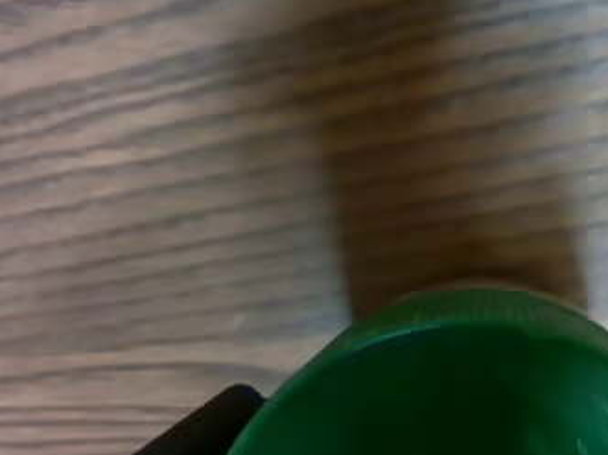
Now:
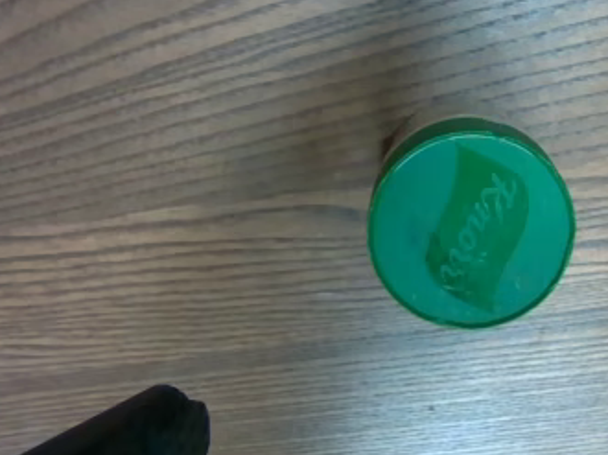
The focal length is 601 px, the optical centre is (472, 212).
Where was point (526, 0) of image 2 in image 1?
[586, 40]
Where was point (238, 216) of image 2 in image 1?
[73, 374]
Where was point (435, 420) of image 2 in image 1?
out of view
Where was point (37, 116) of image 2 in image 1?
out of view
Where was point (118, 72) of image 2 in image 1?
out of view
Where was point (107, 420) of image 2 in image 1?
on the gripper
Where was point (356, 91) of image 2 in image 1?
[263, 189]
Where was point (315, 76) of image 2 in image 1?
[187, 161]
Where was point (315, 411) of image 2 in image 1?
out of view
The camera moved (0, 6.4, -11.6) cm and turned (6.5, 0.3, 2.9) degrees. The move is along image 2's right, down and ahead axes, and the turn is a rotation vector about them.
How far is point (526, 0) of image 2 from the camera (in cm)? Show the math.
Same point in image 1: (586, 40)
Lens distortion: small
Without the rotation = (586, 40) rotated by (-6.5, -0.3, -2.9) degrees = (573, 107)
Shift in y = 107 − 0 = 107 px
Pixels from centre = 107 − 212 = -105 px
Depth = (focal length × move down − pixels from centre × move ahead) / shift = (601 × 6.4 − (-105) × (-11.6)) / 107 = (3846.4 − 1218) / 107 = 2628.4 / 107 = 24.6 cm
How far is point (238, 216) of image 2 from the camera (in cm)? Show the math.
Same point in image 1: (73, 374)
Lens distortion: small
Without the rotation = (73, 374) rotated by (-6.5, -0.3, -2.9) degrees = (63, 472)
Shift in y = 472 − 216 = 256 px
Pixels from centre = 472 − 212 = 260 px
Depth = (focal length × move down − pixels from centre × move ahead) / shift = (601 × 6.4 − 260 × (-11.6)) / 256 = (3846.4 − (-3016)) / 256 = 6862.4 / 256 = 26.8 cm
